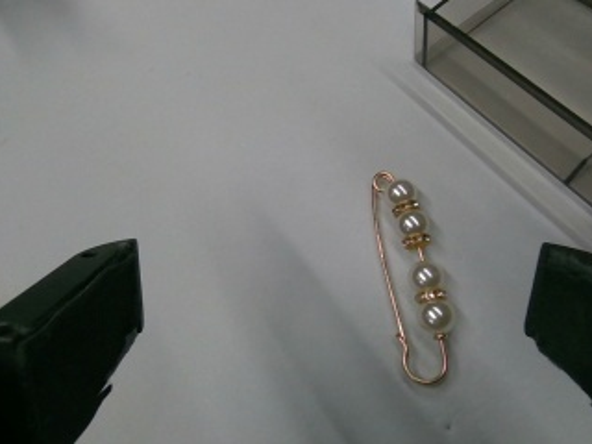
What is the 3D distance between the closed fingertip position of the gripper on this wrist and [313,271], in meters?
0.040

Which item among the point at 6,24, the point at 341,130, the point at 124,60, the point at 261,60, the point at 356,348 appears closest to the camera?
the point at 356,348

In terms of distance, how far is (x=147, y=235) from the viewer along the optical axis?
173mm

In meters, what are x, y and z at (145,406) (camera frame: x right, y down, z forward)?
(-0.055, 0.068, 0.146)

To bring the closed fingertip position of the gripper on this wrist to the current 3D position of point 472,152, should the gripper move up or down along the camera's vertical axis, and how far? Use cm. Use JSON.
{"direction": "up", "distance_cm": 3.3}

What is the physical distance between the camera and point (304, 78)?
0.603ft

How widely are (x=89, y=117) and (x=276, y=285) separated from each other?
0.139 meters

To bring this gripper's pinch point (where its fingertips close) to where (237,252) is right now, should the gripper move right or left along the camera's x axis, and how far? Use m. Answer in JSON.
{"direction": "left", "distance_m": 0.031}

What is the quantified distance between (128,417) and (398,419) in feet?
0.317

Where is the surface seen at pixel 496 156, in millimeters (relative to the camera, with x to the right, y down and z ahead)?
(75, -24, 150)

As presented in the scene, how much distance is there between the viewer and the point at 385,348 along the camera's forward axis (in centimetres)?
13.5

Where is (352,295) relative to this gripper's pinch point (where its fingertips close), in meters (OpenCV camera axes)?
(0.012, 0.020, 0.031)

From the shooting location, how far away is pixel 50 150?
0.205 m

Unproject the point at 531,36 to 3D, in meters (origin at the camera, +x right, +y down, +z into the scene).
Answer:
(0.097, -0.076, 0.165)

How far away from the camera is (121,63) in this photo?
21.6 centimetres

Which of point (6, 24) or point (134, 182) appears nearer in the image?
point (134, 182)

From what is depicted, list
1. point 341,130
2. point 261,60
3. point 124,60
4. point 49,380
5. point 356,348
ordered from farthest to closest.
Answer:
point 124,60 → point 261,60 → point 341,130 → point 356,348 → point 49,380

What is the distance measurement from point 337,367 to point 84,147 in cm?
16.2

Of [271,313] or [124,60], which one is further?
[124,60]

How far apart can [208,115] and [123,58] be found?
72 mm

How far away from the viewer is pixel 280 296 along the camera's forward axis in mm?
150

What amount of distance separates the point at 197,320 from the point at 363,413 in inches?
2.71

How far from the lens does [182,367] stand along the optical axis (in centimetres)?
14.9

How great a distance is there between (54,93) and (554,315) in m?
0.249

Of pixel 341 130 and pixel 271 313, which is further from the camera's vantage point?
pixel 341 130

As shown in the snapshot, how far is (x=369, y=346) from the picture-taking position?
13.6cm

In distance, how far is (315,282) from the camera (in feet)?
0.488
